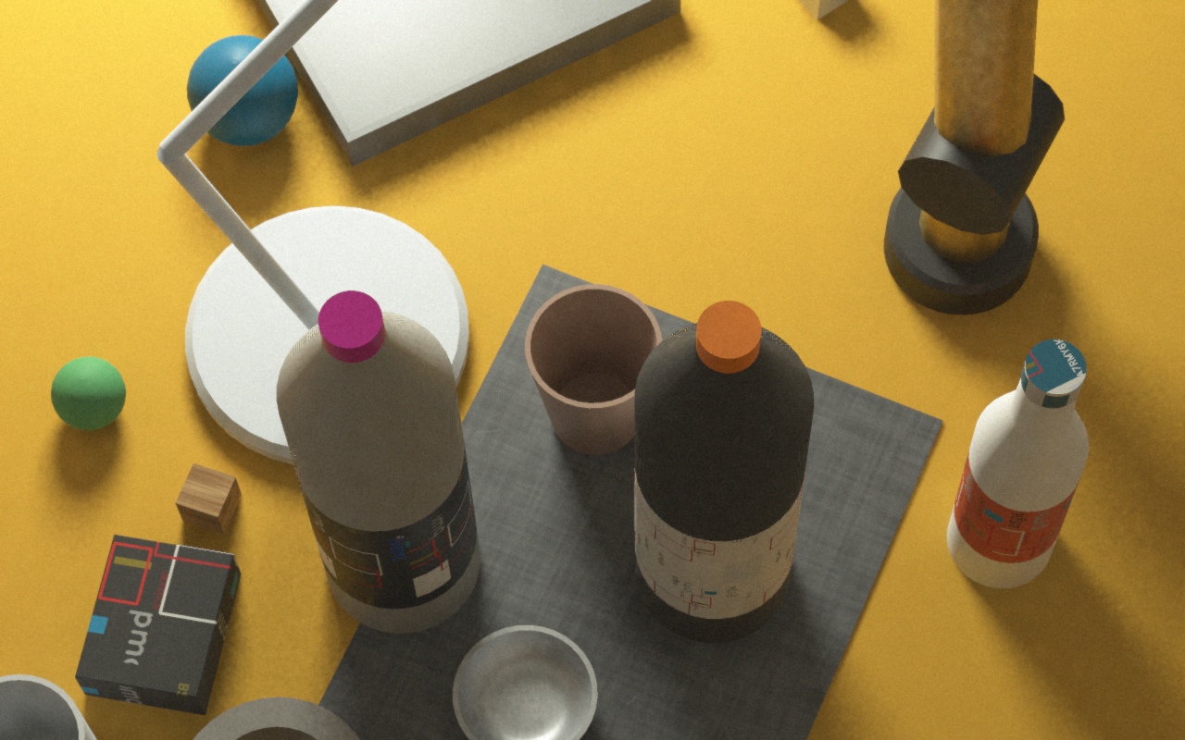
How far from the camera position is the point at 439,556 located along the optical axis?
1.444 meters

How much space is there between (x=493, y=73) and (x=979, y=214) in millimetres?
325

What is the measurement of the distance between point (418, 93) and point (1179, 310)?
47.8 centimetres

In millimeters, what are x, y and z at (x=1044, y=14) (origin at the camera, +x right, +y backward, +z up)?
(282, -1694, 222)

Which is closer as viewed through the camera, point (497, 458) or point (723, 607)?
point (723, 607)

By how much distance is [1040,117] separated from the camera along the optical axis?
4.888 feet

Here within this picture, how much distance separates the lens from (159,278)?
5.333 feet

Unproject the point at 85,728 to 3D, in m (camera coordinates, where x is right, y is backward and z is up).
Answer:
(-0.263, -1.410, -0.186)

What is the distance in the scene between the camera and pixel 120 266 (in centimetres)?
162.9

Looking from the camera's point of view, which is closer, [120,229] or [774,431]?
[774,431]

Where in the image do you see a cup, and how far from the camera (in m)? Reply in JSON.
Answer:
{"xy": [591, 363], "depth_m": 1.578}

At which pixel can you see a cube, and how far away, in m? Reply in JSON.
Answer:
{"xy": [208, 498], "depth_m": 1.536}

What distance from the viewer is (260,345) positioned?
62.43 inches

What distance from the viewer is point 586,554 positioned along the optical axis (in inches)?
60.79

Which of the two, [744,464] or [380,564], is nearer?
[744,464]

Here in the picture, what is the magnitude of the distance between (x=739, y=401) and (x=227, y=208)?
0.299 meters

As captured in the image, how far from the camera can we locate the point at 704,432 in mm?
1294

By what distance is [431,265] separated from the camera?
1.606 m

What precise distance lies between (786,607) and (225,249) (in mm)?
397
